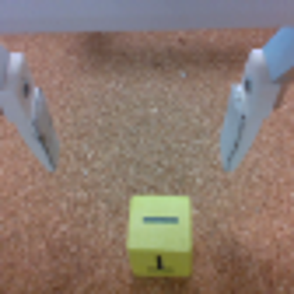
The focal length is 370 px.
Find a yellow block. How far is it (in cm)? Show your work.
Position in the image: (159, 243)
Endpoints: (159, 197), (159, 274)
Span in the image = 274 - 197 = 77 px
True span ≈ 4.3 cm
Depth = focal length * true span / span in the image = 370 * 4.3 / 77 = 20.7 cm
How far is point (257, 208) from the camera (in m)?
0.246
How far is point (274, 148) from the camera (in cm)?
27.7
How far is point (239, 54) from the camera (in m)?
0.351
